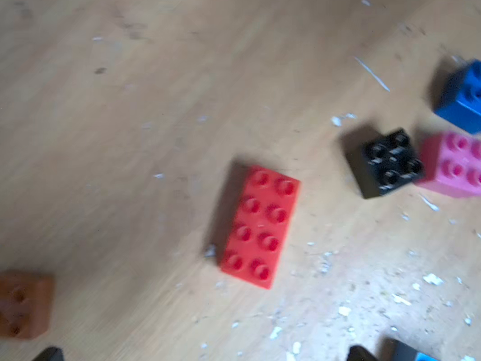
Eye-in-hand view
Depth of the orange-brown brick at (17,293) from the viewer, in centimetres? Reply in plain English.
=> Relative to the camera, the orange-brown brick at (17,293) sits at a depth of 16.9 cm.
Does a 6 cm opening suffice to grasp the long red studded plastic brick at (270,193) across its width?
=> Yes
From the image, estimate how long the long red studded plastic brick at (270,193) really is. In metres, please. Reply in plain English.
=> The real-world length of the long red studded plastic brick at (270,193) comes to approximately 0.062 m.
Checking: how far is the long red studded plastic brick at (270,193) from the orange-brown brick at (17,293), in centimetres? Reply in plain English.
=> A string stretched from the long red studded plastic brick at (270,193) to the orange-brown brick at (17,293) would measure 15.3 cm.
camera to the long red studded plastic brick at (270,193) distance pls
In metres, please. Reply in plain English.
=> Looking through the camera, the long red studded plastic brick at (270,193) is about 0.181 m away.
